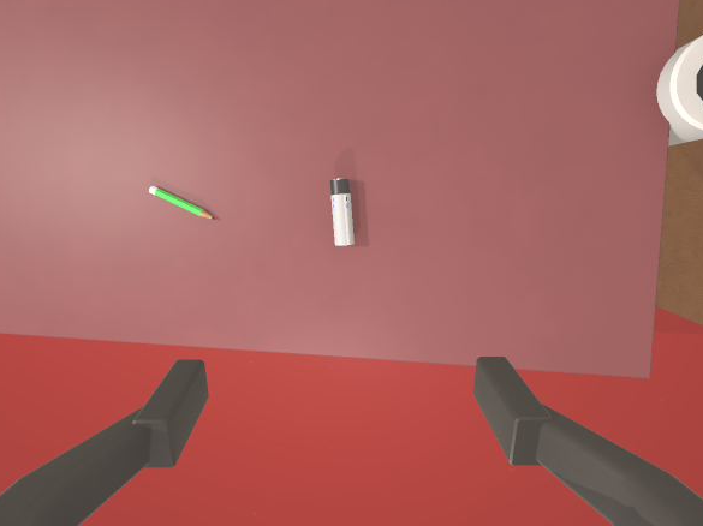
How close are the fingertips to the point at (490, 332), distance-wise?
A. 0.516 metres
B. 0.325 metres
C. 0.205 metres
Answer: B
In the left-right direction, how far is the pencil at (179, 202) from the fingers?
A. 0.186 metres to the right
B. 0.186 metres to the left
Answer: B
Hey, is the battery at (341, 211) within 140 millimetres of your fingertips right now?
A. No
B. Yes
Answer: A
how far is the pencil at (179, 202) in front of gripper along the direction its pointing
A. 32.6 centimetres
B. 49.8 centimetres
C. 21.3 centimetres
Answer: A
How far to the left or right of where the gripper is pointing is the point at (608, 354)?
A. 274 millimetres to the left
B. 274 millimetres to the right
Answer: B
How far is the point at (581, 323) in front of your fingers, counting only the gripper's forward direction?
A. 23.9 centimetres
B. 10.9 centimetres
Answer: A
